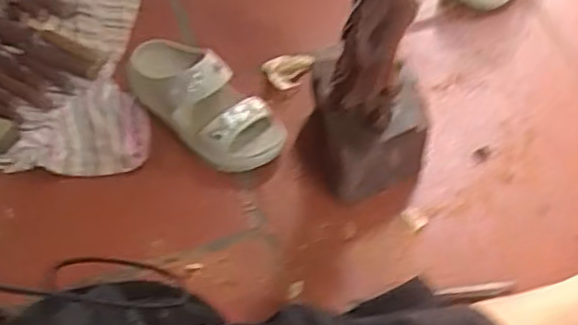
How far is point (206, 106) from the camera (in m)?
0.815
